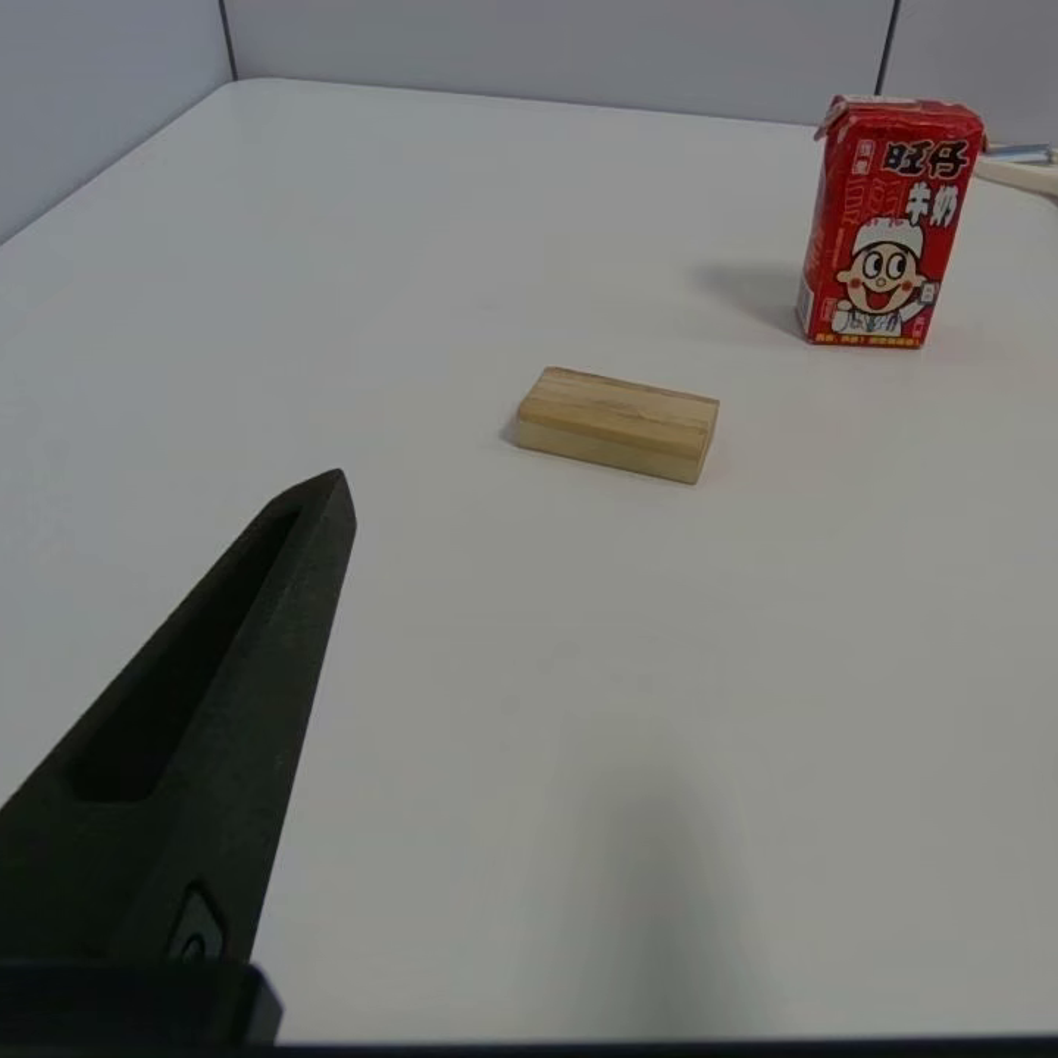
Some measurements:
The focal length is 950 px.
(1) Judging by the image, how wide do you think the wooden block located at (601,420) is? (Unit: cm) Tell me briefly.
Solution: About 3 centimeters.
(2) Along whichever side is longest, how long is the wooden block located at (601,420)? (Unit: cm) Tell me briefly.
Solution: That's around 6 centimeters.
